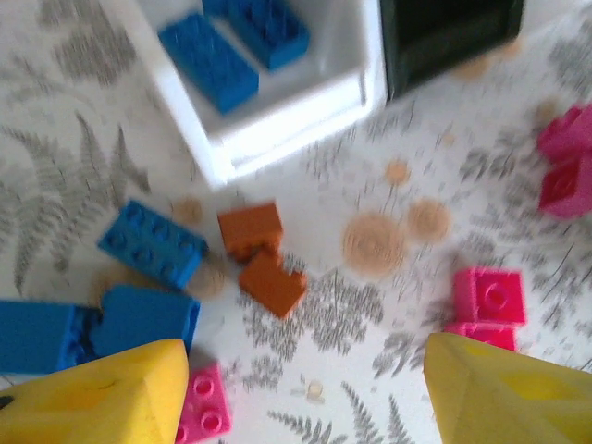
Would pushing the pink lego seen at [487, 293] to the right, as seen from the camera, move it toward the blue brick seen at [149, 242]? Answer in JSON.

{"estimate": "no"}

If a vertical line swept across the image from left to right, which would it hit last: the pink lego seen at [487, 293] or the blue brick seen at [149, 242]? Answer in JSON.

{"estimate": "the pink lego"}

